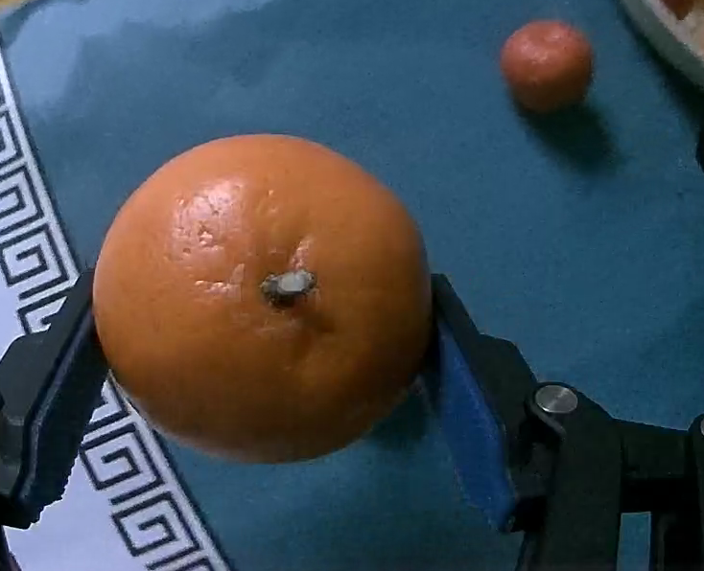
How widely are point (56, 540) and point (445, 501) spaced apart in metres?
0.127

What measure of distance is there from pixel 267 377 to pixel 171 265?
21 millimetres

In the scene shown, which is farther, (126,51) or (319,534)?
(126,51)

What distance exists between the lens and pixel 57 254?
0.184 meters

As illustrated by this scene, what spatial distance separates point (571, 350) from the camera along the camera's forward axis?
0.697 ft

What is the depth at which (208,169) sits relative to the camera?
3.44 inches

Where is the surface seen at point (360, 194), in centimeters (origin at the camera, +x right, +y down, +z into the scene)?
(0.1, -1.4, 9.4)

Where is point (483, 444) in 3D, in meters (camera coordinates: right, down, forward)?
(0.019, 0.023, 0.081)

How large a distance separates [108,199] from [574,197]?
0.179 metres

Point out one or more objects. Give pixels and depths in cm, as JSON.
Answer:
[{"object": "blue cloth", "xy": [318, 44], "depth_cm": 22.2}]

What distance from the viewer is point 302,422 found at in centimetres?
8.9

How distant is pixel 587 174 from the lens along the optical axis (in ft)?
0.757

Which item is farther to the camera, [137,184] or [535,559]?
[137,184]

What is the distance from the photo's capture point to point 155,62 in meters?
0.207

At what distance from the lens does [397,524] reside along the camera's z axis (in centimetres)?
18.7

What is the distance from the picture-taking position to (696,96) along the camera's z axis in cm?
25.2

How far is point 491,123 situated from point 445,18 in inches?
2.08

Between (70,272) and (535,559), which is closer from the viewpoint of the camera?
(535,559)
